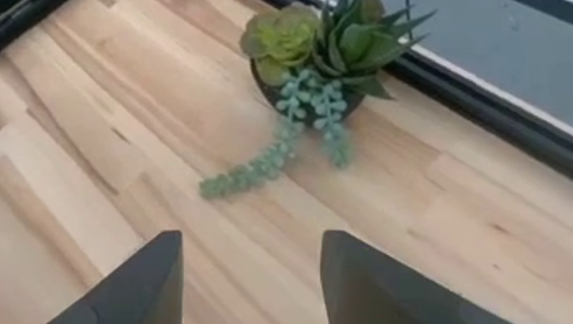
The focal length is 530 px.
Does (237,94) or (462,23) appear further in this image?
(462,23)

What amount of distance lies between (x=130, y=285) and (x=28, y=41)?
1.876 ft

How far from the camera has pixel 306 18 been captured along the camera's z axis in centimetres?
41.7

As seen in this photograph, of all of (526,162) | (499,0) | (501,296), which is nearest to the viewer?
(501,296)

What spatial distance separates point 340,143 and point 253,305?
13.8cm

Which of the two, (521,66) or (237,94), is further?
(521,66)

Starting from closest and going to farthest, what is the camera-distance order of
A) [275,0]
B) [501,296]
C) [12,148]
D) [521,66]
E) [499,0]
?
[501,296], [12,148], [275,0], [521,66], [499,0]

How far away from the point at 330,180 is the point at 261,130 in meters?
0.08

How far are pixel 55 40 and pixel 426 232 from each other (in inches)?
16.79

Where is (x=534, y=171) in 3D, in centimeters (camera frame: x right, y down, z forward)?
(18.1, 0.7, 42.2)

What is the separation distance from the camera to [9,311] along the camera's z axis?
397 millimetres

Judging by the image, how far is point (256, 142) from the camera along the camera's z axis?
45.9 centimetres

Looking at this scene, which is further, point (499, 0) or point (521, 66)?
point (499, 0)

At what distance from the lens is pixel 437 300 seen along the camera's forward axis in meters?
0.08

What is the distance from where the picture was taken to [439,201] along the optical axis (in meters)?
0.42

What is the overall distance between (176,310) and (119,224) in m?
0.36

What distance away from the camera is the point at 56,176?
460 millimetres

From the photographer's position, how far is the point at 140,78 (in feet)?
1.68

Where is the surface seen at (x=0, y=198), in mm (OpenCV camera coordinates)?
(-261, 33, 454)

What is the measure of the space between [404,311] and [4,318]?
0.41m

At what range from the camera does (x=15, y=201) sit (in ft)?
1.48

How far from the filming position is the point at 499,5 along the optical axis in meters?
1.67

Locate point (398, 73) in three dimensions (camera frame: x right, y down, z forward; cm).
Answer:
(9.4, -7.7, 47.6)
